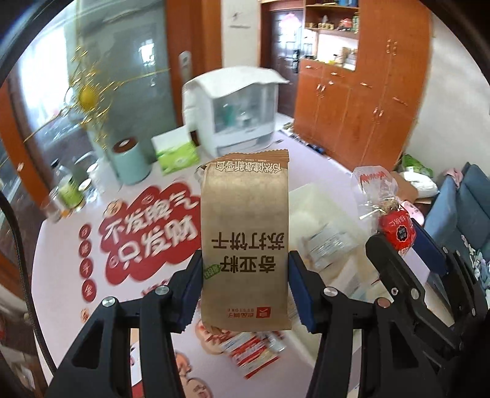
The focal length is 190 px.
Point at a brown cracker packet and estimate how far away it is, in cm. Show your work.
Pixel: (244, 194)
Opposite edges: (201, 241), (288, 240)
Size in the image = √((288 - 201)² + (241 - 240)²) = 87 px
Physical size ≈ 5.2 cm
Depth = focal length · physical size / size in the image = 190 · 5.2 / 87 = 11.4 cm
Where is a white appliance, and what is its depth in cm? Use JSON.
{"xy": [230, 105], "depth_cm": 50.0}
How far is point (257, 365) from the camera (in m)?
0.231
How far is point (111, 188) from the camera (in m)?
0.523
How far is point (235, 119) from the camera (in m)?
0.541
